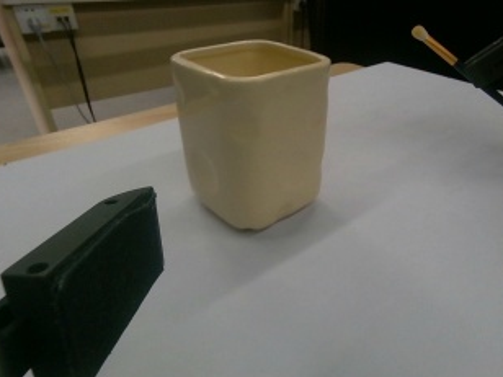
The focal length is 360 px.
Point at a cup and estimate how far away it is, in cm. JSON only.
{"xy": [250, 129], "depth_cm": 20.3}
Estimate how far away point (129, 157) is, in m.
0.344
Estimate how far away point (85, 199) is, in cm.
28.4
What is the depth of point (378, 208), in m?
0.288
